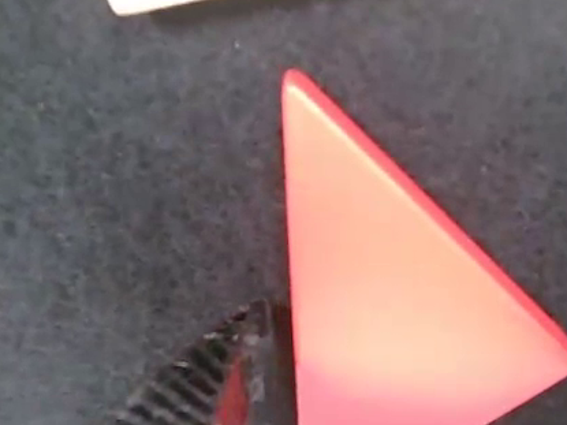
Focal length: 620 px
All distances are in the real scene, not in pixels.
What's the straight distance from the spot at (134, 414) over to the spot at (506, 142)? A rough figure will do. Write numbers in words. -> Three inches.
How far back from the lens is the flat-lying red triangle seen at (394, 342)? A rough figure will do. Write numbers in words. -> Four inches.
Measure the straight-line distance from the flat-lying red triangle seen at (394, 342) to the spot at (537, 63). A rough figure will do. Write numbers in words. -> Two inches.
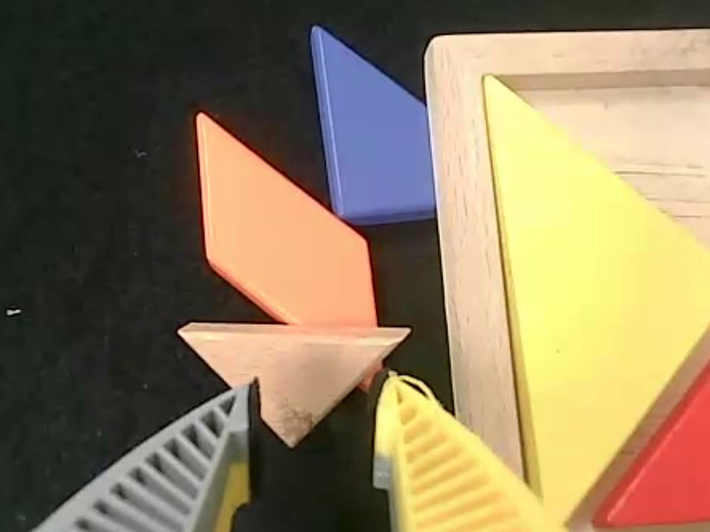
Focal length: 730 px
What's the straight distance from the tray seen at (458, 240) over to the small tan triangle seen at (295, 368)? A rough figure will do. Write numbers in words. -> Two inches.
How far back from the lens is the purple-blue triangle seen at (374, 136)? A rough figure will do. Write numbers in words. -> Seven inches.
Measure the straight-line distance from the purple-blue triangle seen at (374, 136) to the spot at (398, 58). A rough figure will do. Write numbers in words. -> One inch.
